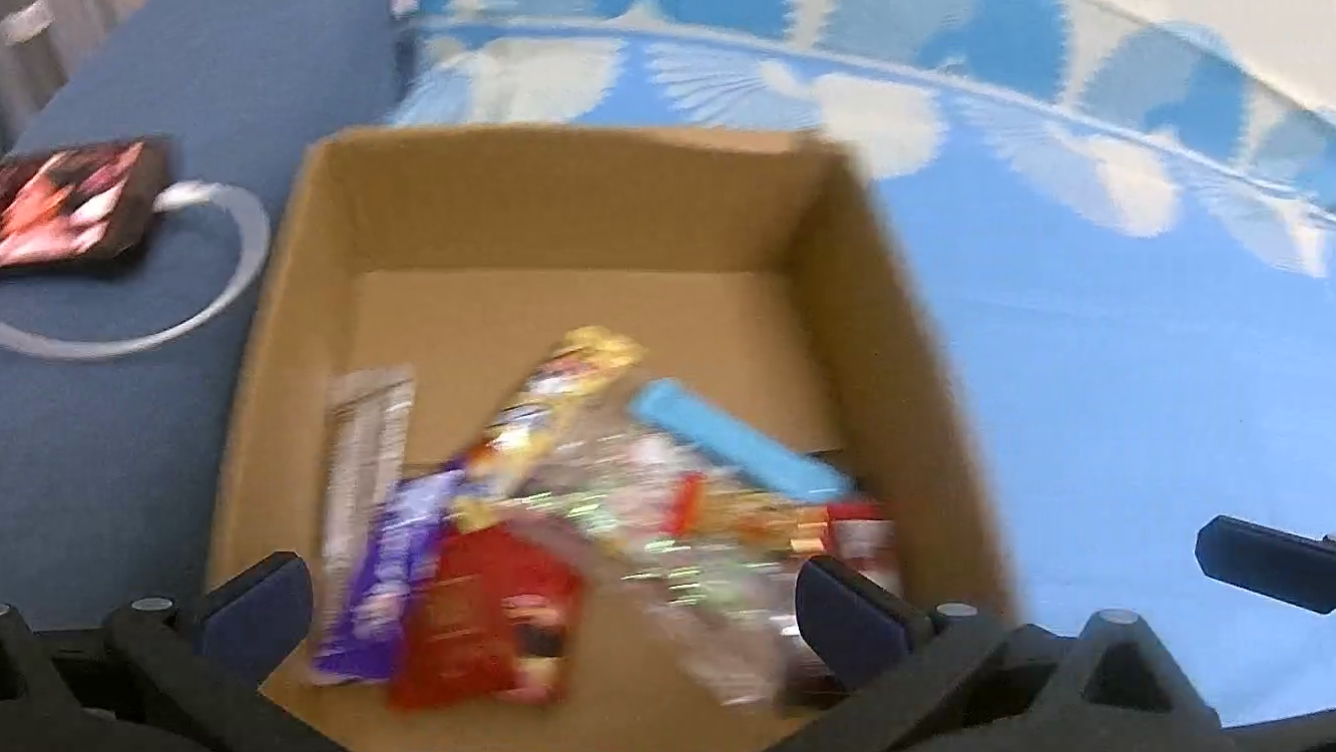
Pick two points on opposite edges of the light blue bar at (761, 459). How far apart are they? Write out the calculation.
True size: about 11.4 cm
Edges: (638, 391), (838, 501)
Apparent size = sqrt((838 - 638)^2 + (501 - 391)^2) = 228 px
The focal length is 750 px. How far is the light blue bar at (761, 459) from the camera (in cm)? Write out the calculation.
Depth = focal length * true size / apparent size = 750 * 11.4 / 228 = 37.5 cm
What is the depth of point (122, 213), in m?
0.270
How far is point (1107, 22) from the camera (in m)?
0.526
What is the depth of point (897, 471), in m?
0.318
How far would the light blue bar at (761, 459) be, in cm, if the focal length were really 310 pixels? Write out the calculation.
Depth = focal length * true size / apparent size = 310 * 11.4 / 228 = 15.5 cm
